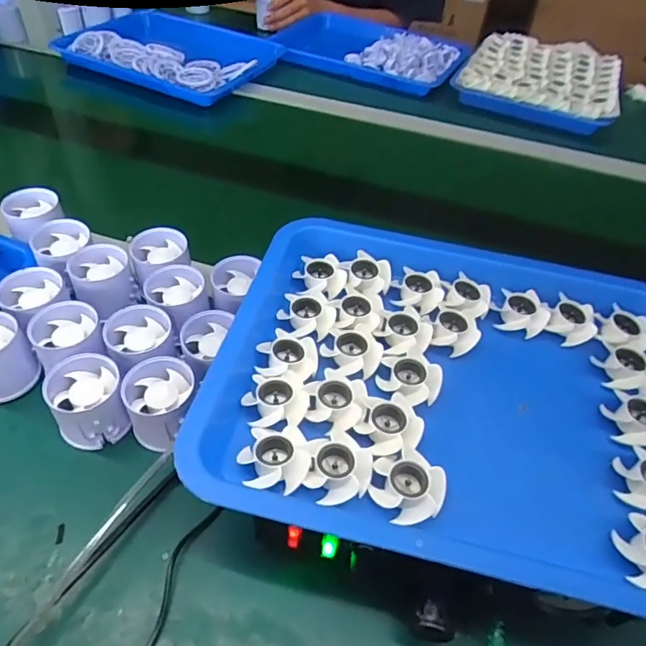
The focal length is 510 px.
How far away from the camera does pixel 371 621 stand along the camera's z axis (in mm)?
326

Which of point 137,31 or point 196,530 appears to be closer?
point 196,530

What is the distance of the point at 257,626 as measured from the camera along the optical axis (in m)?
0.322

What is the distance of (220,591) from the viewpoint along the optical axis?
13.13 inches

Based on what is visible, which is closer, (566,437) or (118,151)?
(566,437)

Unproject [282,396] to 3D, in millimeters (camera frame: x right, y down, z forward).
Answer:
(-27, 49, 343)

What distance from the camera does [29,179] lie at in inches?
55.21

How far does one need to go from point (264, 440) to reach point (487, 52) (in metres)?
0.929

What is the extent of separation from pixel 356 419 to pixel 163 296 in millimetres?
218

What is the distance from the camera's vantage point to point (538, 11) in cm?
225.2

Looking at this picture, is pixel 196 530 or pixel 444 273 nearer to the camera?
pixel 196 530

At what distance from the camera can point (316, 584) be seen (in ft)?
1.105

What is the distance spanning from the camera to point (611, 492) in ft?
1.062

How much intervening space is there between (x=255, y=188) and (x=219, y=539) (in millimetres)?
903

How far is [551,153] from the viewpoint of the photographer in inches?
29.84

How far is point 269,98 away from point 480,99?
1.130 ft

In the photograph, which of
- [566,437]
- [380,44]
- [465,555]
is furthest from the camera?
[380,44]

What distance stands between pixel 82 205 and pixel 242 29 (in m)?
0.508

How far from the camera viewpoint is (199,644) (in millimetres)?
311

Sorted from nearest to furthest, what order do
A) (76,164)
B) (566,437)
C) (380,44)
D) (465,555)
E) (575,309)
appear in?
(465,555), (566,437), (575,309), (380,44), (76,164)

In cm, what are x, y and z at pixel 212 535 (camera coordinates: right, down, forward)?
(-7.7, 14.7, 35.5)

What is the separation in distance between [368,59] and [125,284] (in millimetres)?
665

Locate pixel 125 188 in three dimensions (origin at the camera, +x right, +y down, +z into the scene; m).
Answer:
(-0.432, -0.295, 1.120)
